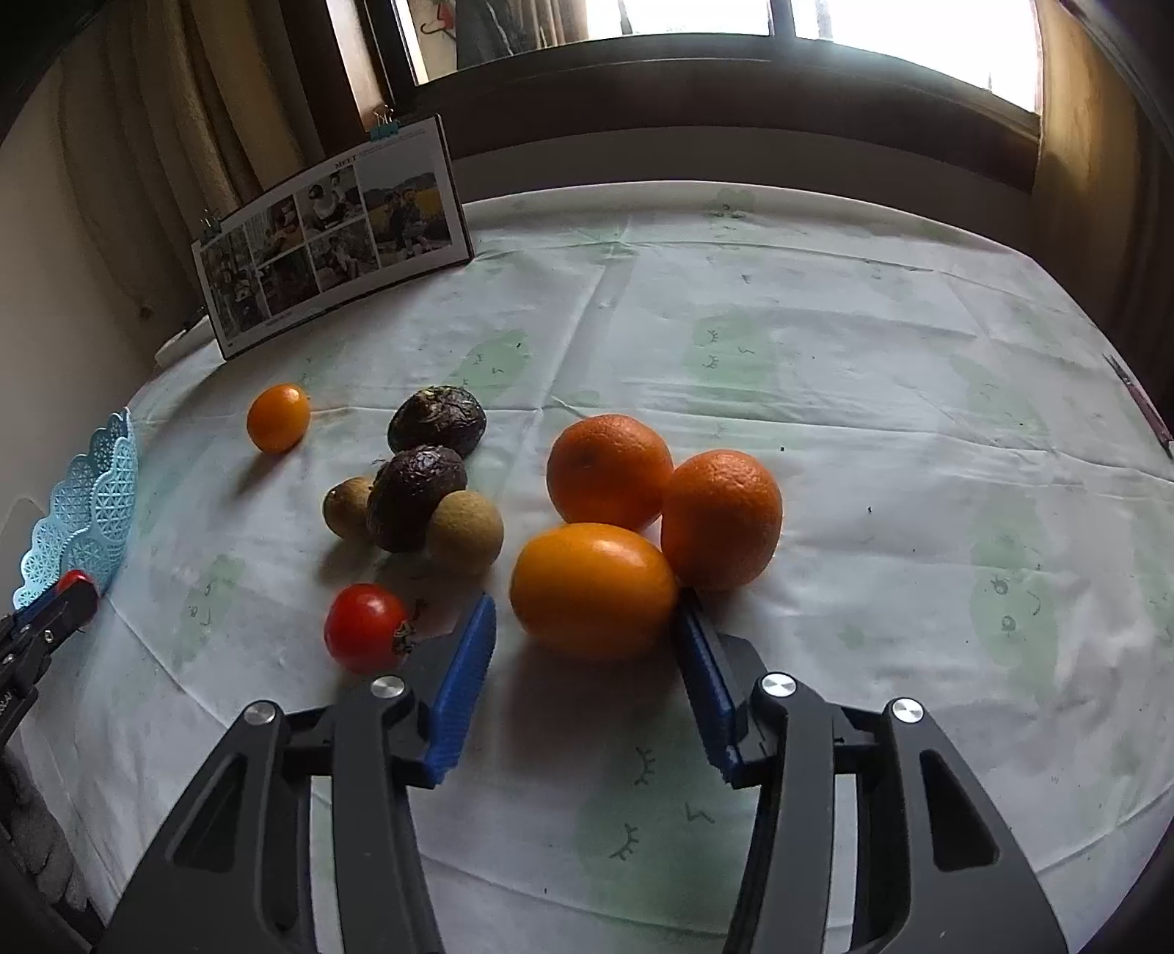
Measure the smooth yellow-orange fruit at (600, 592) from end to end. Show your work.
True span ≈ 4.2 cm
Opposite edges: (510, 579), (675, 603)
Span in pixels = √((675 - 510)² + (603 - 579)²) = 167 px
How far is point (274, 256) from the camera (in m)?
0.313
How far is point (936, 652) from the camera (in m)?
0.099
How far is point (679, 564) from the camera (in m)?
0.114
